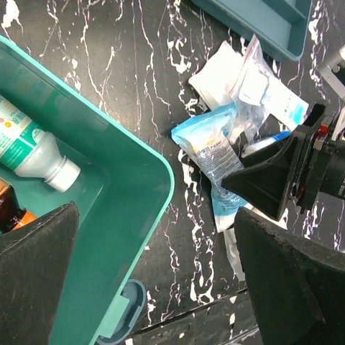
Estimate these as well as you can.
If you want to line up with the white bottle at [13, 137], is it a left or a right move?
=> Left.
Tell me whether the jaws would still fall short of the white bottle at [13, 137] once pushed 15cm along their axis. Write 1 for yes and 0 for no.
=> 0
